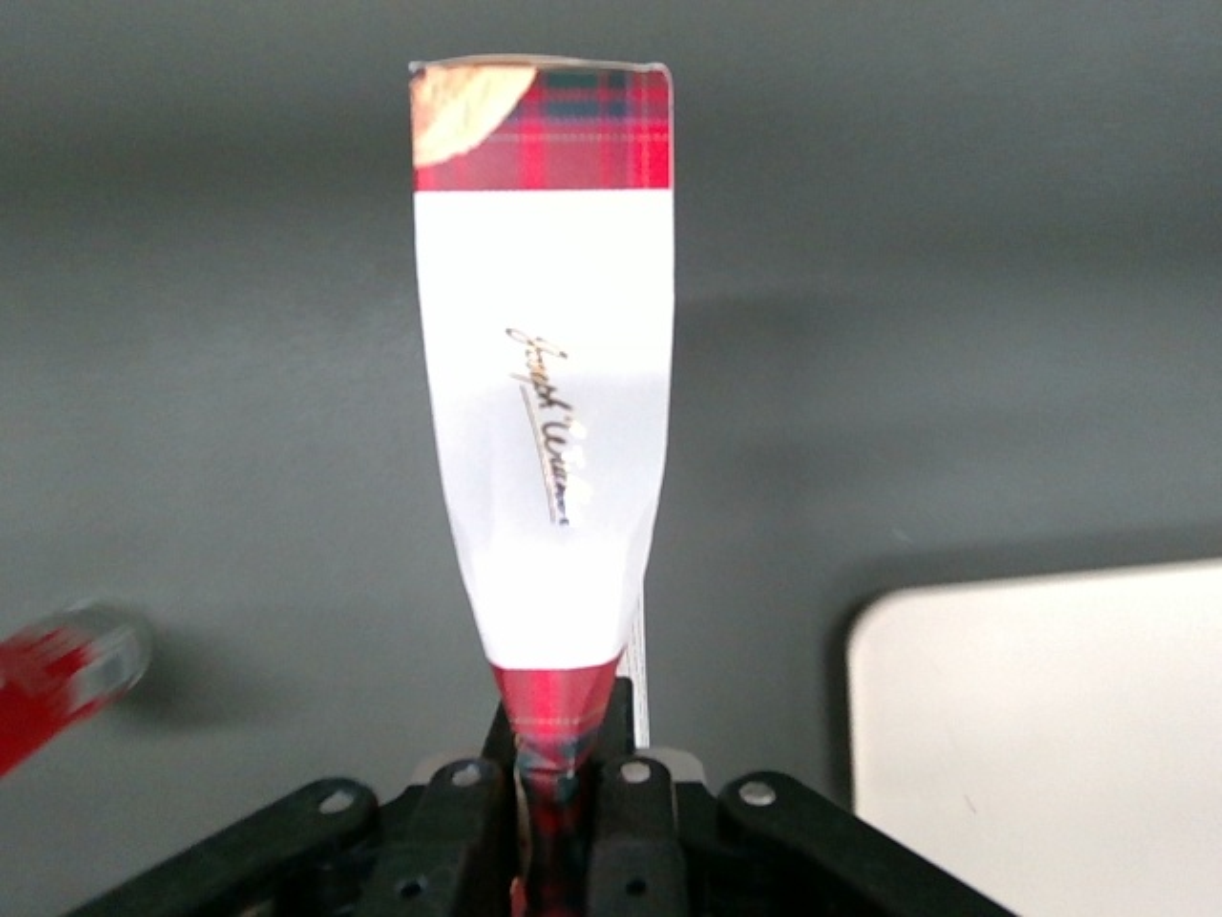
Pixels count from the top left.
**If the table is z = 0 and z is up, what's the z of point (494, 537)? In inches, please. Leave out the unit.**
9

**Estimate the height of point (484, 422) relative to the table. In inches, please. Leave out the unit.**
9

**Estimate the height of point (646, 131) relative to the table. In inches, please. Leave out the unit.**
9

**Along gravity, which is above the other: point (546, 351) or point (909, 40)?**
point (546, 351)

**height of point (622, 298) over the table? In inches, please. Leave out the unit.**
9

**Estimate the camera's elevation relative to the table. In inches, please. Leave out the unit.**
14

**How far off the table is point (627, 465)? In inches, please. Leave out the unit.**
9

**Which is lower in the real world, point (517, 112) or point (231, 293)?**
point (231, 293)

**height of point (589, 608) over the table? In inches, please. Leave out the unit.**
9

